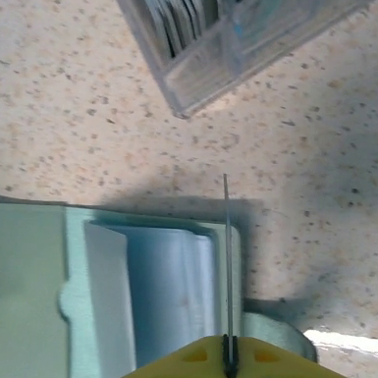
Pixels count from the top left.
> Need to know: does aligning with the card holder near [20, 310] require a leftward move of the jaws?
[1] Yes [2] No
[1] Yes
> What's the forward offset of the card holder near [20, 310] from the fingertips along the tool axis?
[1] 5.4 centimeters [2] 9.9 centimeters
[2] 9.9 centimeters
